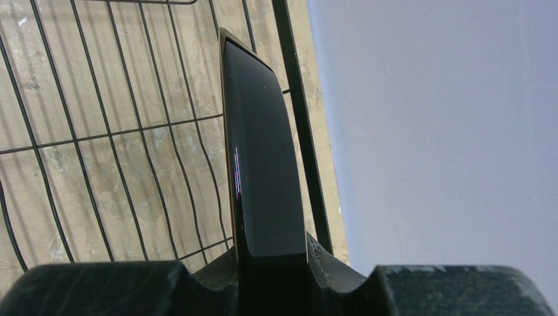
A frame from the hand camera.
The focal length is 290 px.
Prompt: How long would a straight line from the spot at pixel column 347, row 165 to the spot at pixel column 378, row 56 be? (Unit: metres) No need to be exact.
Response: Estimated: 0.16 metres.

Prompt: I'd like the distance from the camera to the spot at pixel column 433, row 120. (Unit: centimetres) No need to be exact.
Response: That's 33 centimetres.

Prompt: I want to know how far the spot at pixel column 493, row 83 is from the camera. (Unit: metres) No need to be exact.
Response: 0.27 metres.

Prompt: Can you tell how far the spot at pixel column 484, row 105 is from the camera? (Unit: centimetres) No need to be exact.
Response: Roughly 28 centimetres.

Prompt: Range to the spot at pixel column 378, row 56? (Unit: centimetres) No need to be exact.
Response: I'd say 37 centimetres.

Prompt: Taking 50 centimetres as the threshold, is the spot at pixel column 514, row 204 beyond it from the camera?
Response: No.

